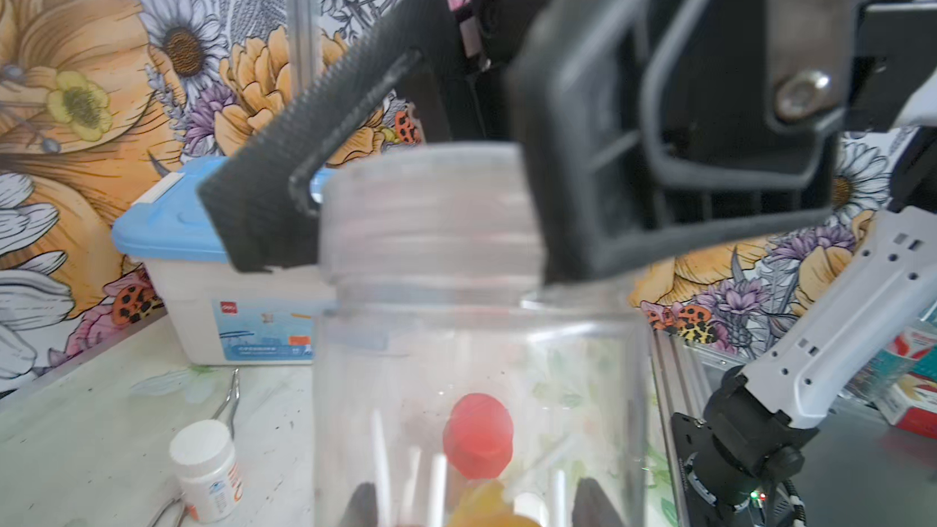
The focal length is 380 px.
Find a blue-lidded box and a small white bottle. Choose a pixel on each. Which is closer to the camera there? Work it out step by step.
Blue-lidded box: pixel (241, 316), depth ≈ 44.1 cm
Small white bottle: pixel (200, 449), depth ≈ 31.5 cm
Depths: 31.5 < 44.1
Answer: small white bottle
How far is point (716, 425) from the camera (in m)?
0.404
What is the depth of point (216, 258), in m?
0.378
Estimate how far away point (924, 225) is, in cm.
29.2
